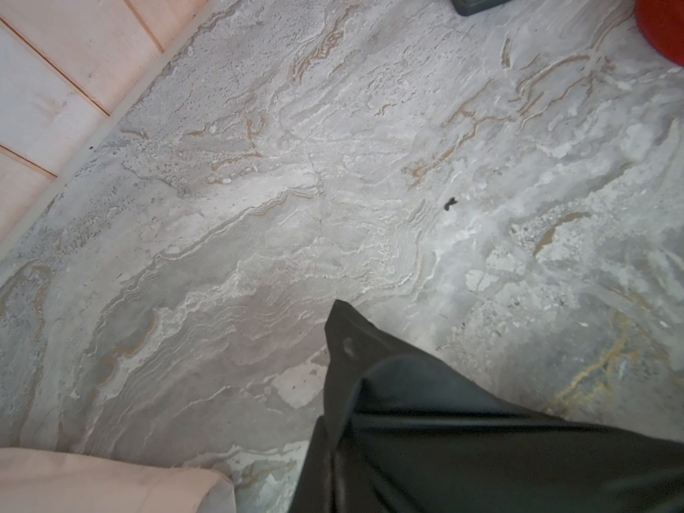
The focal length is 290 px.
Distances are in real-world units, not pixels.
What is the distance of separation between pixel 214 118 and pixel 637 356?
0.922 ft

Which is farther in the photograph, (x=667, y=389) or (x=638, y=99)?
(x=638, y=99)

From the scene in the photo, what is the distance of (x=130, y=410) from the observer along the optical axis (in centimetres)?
15.7

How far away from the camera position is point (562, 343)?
151mm

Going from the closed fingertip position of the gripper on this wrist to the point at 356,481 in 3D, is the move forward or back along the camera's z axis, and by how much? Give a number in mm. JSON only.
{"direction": "back", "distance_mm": 29}

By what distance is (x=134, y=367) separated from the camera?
0.535 ft

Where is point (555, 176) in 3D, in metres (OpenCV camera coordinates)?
(0.125, -0.044, 0.175)

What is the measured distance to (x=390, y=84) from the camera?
0.200m

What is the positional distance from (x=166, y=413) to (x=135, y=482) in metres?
0.031

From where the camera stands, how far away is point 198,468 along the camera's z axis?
146 mm

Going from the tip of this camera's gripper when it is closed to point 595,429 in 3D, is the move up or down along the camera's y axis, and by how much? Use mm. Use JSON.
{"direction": "down", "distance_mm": 23}

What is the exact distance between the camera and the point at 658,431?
13.8cm

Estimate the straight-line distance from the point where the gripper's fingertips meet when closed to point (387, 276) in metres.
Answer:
0.087

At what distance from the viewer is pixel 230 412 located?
153 millimetres

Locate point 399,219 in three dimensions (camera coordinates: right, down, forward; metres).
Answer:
(0.034, -0.021, 0.175)

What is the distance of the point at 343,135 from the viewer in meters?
0.193

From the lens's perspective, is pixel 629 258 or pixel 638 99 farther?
pixel 638 99

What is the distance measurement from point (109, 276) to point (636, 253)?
1.011 ft

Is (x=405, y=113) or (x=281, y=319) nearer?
(x=281, y=319)

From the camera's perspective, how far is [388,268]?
16.7 cm

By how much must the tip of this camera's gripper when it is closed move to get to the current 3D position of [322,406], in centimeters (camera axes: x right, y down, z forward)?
(-0.7, 2.2, 5.7)

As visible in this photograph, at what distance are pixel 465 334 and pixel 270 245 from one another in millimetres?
120

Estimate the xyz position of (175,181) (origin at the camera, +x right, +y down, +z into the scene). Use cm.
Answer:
(-11.4, -4.8, 19.4)

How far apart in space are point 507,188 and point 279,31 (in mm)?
196

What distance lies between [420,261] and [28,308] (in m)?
0.249
